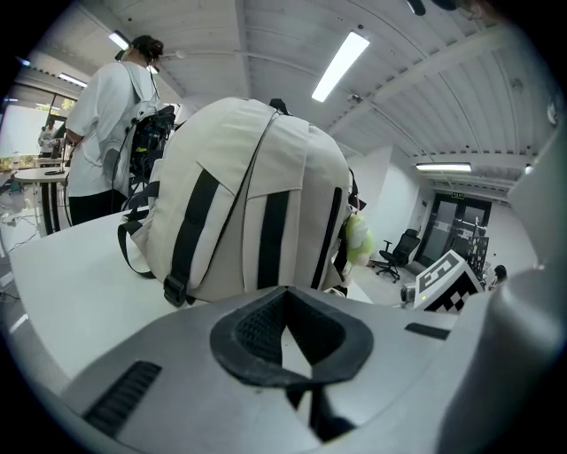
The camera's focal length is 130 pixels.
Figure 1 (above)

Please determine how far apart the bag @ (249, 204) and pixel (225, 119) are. That's roughly 5.9 inches.
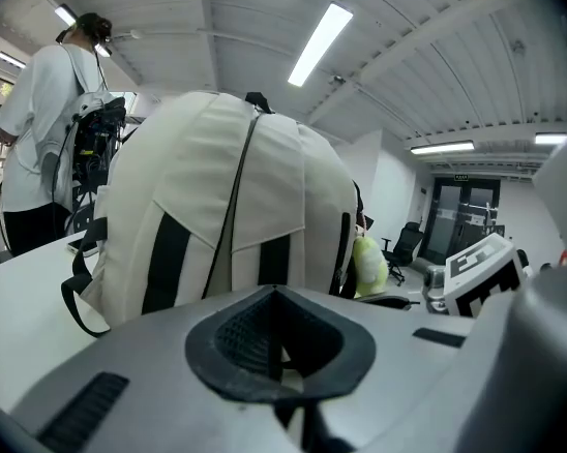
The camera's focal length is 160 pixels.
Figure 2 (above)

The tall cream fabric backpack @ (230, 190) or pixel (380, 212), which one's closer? The tall cream fabric backpack @ (230, 190).
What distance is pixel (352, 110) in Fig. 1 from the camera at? It's 75.0 inches away.
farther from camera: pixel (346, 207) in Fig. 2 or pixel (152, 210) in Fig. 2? Pixel (346, 207) in Fig. 2 is the more distant one.
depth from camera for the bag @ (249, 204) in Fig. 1 5.9 inches or so.
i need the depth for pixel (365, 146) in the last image Roughly 120.7 inches from the viewpoint.
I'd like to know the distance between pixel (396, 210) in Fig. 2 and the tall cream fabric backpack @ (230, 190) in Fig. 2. I'd say 160.0 inches.
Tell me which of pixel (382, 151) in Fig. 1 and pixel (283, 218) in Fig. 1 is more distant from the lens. Pixel (382, 151) in Fig. 1, it's more distant.
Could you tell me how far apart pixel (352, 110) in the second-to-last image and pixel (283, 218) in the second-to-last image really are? Roughly 118.5 inches.
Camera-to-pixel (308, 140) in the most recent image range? About 9.3 inches from the camera.
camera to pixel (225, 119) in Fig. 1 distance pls 6.6 inches or so.
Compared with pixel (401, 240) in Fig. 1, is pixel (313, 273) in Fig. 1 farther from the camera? No
